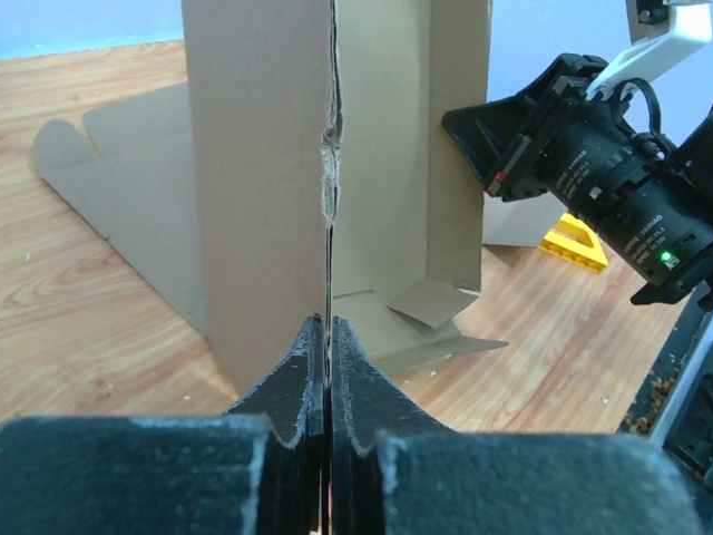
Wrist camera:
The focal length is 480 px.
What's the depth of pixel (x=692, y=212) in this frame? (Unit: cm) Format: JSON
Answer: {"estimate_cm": 27.6}
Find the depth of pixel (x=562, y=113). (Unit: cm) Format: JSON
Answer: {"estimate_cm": 29.7}
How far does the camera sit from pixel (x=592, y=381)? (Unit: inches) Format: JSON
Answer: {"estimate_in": 17.6}
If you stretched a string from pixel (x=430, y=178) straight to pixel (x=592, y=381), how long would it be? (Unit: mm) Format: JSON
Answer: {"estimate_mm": 239}
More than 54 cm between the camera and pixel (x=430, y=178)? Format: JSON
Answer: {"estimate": false}
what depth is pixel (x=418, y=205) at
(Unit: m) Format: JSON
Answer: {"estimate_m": 0.401}
